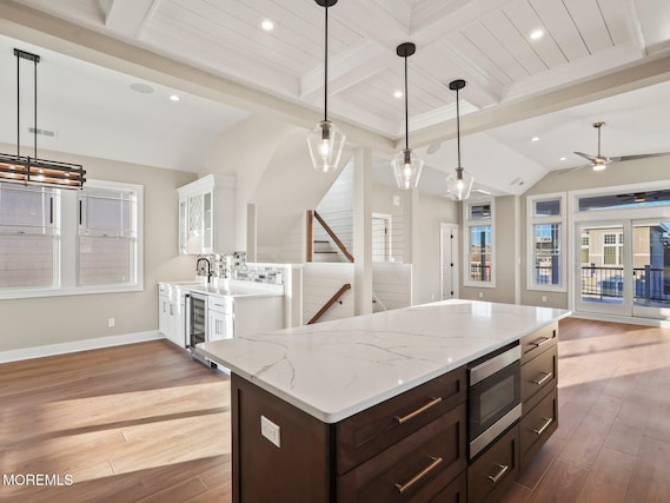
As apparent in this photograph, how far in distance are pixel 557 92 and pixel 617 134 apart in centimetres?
342

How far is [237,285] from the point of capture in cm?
503

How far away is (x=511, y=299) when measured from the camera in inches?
329

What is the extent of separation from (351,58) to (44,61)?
114 inches

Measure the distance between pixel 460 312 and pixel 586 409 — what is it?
1702 mm

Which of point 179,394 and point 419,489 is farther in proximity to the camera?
point 179,394

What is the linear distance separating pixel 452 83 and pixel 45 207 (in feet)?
17.3

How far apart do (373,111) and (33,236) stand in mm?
4707

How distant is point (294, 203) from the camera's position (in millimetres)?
5655

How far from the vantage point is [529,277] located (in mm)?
8118

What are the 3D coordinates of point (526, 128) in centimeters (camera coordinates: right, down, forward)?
(274, -175, 504)

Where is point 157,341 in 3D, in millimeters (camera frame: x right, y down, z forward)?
(-2780, 1399, 5464)

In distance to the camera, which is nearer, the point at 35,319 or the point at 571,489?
the point at 571,489

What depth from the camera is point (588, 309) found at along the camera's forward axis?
23.9 feet

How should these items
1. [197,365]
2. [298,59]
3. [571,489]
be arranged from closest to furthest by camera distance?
[571,489]
[298,59]
[197,365]

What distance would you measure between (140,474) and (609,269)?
8379 millimetres

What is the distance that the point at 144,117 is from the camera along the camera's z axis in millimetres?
4471

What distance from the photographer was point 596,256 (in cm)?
723

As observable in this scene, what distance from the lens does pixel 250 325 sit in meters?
3.97

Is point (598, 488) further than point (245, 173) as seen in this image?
No

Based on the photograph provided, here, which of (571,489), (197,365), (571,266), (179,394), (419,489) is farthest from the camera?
(571,266)

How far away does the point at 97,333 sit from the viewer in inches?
199

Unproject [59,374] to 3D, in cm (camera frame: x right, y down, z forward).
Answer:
(-313, 139, 396)
